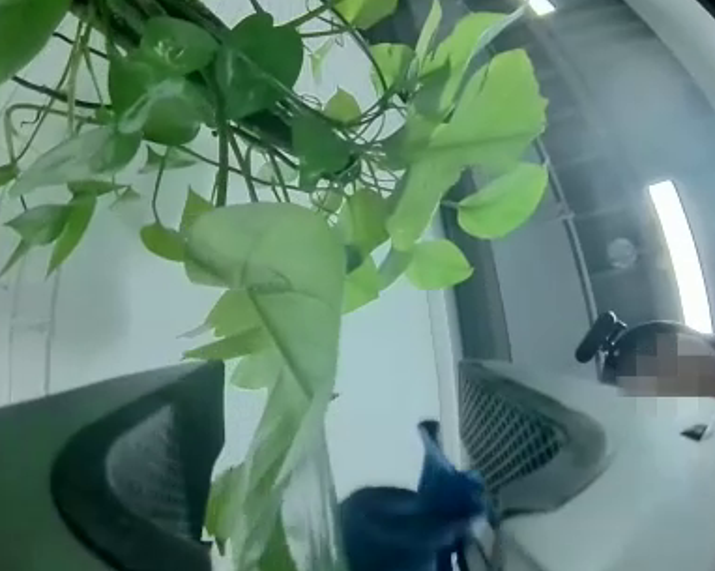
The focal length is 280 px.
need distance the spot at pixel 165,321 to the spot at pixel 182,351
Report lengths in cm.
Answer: 7
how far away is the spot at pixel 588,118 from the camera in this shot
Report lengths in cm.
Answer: 172
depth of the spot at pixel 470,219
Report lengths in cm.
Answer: 43
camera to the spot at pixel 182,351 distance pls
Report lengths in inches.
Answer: 20
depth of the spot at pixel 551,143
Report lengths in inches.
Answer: 75
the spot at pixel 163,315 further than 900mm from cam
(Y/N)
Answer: N
